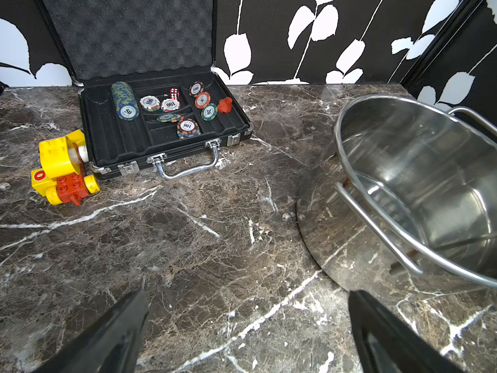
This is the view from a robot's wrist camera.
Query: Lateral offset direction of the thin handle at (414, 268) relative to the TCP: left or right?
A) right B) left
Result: A
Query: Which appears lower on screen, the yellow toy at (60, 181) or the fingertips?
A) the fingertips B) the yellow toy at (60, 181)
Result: A
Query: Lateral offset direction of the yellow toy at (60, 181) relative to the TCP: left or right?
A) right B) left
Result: B
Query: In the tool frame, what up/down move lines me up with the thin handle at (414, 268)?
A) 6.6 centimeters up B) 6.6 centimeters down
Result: B
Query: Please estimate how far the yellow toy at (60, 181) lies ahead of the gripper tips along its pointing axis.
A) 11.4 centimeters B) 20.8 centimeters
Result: B
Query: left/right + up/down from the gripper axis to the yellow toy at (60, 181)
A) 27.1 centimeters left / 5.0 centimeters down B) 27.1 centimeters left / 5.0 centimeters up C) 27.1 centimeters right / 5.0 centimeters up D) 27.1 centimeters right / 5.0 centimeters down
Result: A
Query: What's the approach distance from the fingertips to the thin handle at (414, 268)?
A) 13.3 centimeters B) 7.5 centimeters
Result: B
